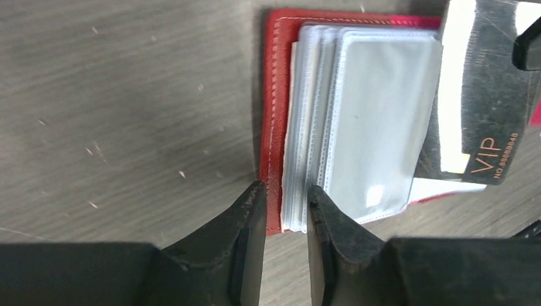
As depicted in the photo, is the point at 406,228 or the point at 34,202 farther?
the point at 406,228

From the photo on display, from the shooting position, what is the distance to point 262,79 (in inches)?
5.41

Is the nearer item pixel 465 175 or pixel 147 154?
pixel 147 154

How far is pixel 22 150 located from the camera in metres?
0.116

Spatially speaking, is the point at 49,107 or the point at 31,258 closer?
the point at 31,258

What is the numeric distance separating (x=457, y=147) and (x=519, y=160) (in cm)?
12.0

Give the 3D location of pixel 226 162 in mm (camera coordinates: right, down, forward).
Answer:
(-19, 4, 146)

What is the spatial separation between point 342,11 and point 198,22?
6.0cm

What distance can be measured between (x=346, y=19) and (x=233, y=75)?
5.3 cm

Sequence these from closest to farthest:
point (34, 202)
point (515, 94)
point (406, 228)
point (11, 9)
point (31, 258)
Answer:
point (31, 258) < point (11, 9) < point (34, 202) < point (515, 94) < point (406, 228)

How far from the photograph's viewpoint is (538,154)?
240mm

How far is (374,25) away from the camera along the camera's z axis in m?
0.140

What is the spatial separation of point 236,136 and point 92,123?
0.174ft

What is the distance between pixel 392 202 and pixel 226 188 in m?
0.085

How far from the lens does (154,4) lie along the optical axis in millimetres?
113

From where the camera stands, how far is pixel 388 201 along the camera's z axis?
0.168 metres

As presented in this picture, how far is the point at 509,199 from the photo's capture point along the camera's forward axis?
24.8 cm

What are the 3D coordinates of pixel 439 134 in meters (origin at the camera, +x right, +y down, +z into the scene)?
(0.081, -0.009, 0.155)

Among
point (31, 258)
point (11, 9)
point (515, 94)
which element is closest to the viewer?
point (31, 258)

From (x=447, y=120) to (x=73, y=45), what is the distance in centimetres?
15.4

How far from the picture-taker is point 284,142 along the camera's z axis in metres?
0.147

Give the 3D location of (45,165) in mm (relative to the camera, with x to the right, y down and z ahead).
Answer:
(-79, 4, 120)

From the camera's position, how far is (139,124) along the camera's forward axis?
127 mm
